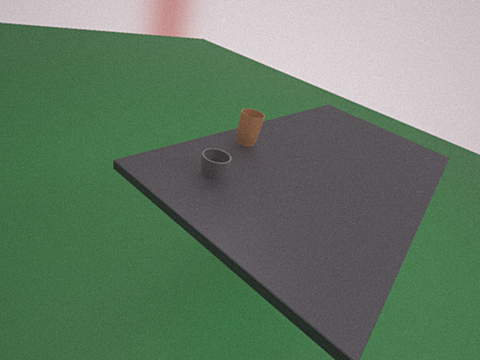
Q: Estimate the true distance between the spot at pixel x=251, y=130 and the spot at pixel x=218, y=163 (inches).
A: 10.4 inches
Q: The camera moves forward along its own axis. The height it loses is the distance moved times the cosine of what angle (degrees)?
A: 58 degrees
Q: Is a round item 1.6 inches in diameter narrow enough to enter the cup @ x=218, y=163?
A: yes
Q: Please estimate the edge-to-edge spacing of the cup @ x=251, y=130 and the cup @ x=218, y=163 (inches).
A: 7.4 inches
